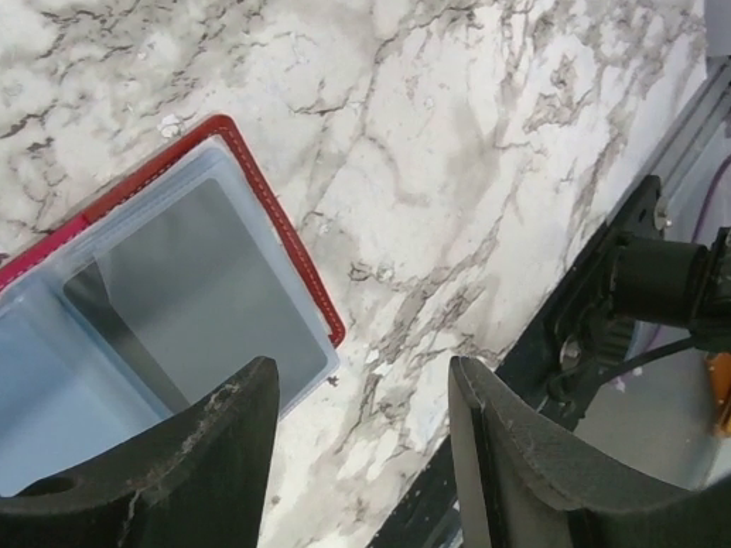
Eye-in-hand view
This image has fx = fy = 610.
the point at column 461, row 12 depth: 0.288 meters
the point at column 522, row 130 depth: 0.344 meters
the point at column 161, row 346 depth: 0.187 meters
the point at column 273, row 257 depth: 0.208 meters
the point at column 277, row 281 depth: 0.211 meters
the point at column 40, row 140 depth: 0.166 meters
